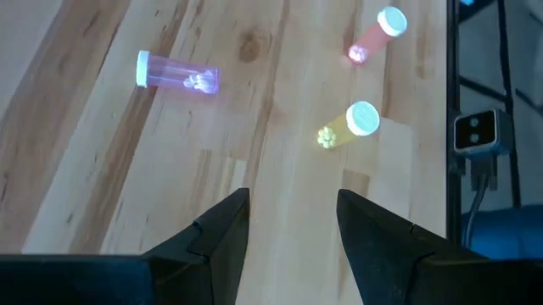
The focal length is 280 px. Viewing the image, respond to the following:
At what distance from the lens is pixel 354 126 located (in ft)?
0.69

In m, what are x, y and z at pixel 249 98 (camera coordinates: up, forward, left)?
(0.052, 0.253, 0.022)

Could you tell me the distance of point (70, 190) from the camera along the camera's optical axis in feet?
0.63

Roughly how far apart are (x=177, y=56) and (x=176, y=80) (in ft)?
0.09

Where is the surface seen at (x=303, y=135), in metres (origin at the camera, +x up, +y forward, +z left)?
(0.019, 0.263, -0.029)

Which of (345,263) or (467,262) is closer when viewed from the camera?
(467,262)

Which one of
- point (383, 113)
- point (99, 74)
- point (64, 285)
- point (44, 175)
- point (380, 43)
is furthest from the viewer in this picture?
point (383, 113)

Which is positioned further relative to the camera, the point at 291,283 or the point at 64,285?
the point at 291,283

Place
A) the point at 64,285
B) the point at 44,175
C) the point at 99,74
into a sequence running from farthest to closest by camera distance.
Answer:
the point at 99,74
the point at 44,175
the point at 64,285

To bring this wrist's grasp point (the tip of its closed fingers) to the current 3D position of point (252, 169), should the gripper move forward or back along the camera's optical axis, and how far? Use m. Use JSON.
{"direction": "forward", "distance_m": 0.130}

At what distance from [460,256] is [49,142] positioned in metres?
0.24

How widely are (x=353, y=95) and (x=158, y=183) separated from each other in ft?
0.69

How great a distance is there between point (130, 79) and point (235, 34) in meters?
0.10

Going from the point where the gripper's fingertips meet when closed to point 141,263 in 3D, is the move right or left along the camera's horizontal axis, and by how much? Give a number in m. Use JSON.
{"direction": "left", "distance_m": 0.027}

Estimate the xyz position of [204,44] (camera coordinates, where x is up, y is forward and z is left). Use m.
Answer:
(0.101, 0.251, 0.064)

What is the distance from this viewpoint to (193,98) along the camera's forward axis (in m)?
0.24

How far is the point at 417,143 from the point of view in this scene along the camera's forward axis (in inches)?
12.14

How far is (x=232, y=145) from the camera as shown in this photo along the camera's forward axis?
0.24m

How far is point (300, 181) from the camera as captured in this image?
0.824 ft

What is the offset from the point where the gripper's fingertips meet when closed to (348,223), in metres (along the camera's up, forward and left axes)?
(-0.004, -0.016, -0.015)

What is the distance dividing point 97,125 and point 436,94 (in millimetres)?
363

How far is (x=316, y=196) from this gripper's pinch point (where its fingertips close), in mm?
148

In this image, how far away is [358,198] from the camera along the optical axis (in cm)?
9.5

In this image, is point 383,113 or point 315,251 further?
point 383,113

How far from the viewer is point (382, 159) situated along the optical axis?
28.7 centimetres

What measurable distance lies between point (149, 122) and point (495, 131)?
330 millimetres

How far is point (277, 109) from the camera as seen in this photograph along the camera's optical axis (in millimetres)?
260
